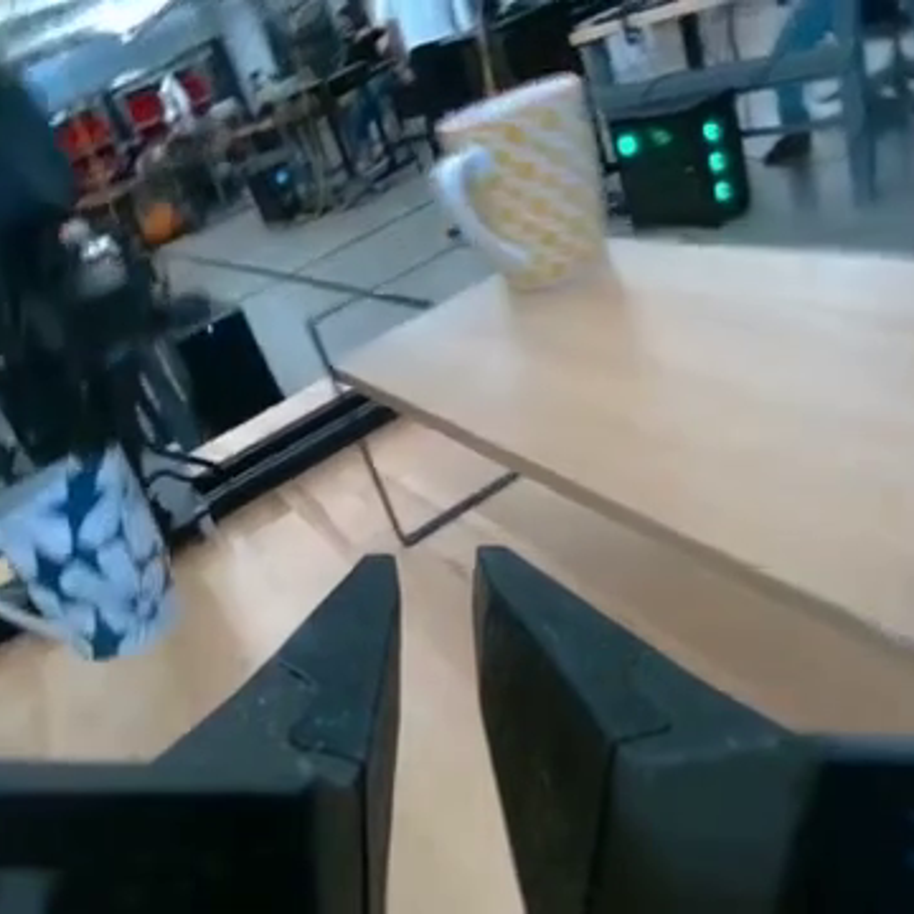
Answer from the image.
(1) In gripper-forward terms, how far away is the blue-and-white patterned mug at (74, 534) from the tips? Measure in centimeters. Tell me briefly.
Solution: 33.3 cm ahead.
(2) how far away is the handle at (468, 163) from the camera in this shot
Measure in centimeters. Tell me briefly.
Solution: 45.9 cm.
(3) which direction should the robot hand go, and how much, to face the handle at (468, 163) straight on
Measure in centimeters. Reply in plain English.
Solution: Needs 5.4 cm to the right and 4.8 cm up to point at the handle at (468, 163).
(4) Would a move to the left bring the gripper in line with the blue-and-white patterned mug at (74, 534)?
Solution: yes
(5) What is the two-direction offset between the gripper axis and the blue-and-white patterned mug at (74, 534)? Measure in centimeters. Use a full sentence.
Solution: It's 17.2 cm to the left and 15.5 cm down in the gripper's frame.
